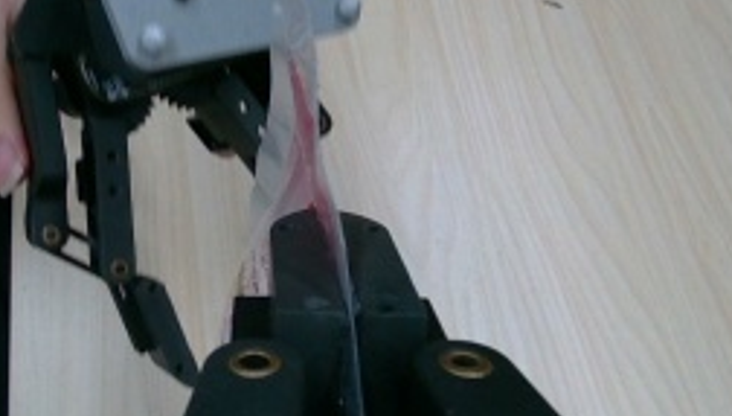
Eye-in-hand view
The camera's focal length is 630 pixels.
Q: Camera distance of the spot at (564, 388)?
Options: 17 centimetres | 25 centimetres | 37 centimetres
A: 37 centimetres
Q: Camera distance of the spot at (358, 362)?
Options: 5 centimetres | 3 centimetres | 13 centimetres | 8 centimetres
A: 8 centimetres
Q: Camera distance of the spot at (82, 36)?
Options: 17 centimetres | 10 centimetres
A: 17 centimetres
Q: Camera distance of the spot at (556, 170)?
Options: 43 centimetres | 14 centimetres | 8 centimetres | 25 centimetres
A: 43 centimetres
Q: Camera distance of the spot at (625, 82)?
Options: 11 centimetres | 47 centimetres | 23 centimetres | 96 centimetres
A: 47 centimetres
Q: Camera distance of the spot at (326, 292)?
Options: 8 centimetres | 36 centimetres | 4 centimetres | 17 centimetres
A: 8 centimetres
